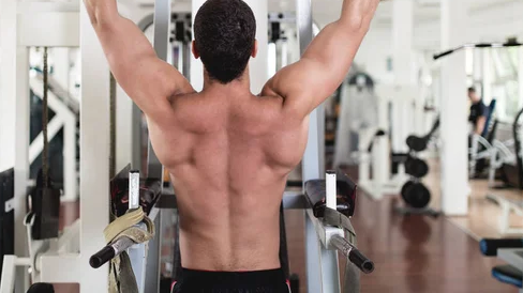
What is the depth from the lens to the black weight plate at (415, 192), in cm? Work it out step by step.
Opposite edges: (400, 194), (431, 194)
Actual size across the view: about 27.4 cm
Size in pixels = 431 - 400 = 31 px
Focal length: about 500 px
Depth = focal length * actual size / size in pixels = 500 * 27.4 / 31 = 441.9 cm
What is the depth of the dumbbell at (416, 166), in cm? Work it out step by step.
Opposite edges: (404, 167), (428, 167)
Actual size across the view: about 21.8 cm
Size in pixels = 428 - 404 = 24 px
Depth = focal length * actual size / size in pixels = 500 * 21.8 / 24 = 454.2 cm
